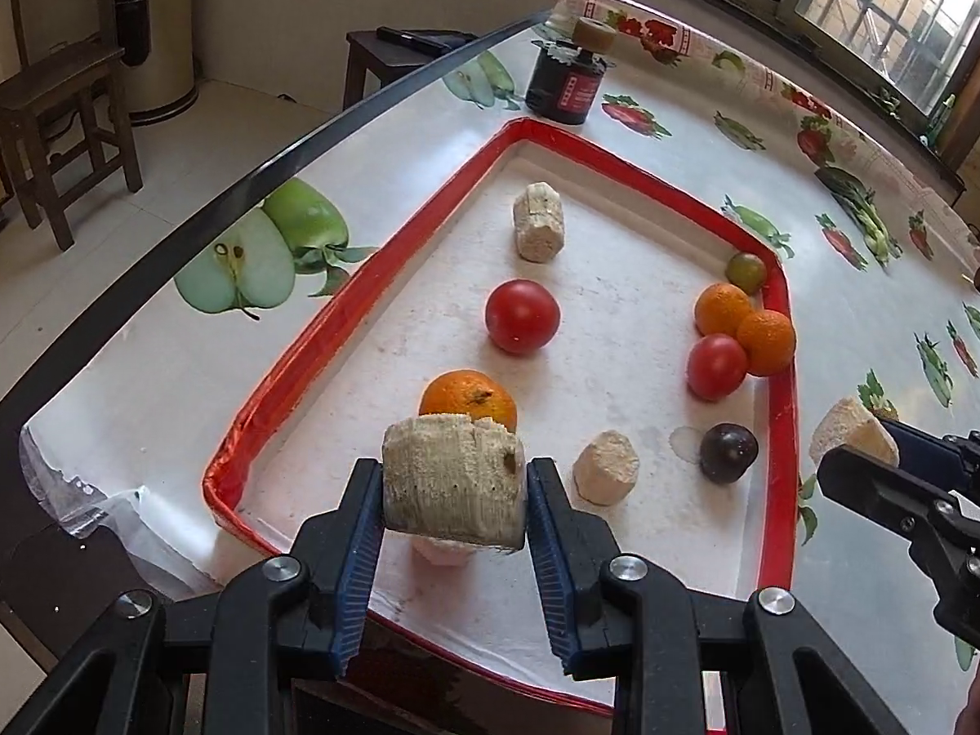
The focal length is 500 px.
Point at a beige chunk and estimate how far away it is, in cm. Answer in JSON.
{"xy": [456, 486], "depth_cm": 10.2}
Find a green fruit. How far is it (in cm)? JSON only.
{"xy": [746, 269], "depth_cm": 28.9}
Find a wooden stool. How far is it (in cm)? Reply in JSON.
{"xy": [62, 110], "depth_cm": 140.2}
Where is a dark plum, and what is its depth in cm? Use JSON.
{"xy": [729, 453], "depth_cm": 19.0}
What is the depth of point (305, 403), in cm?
18.5
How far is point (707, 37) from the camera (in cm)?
48.3
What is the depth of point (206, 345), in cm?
18.3
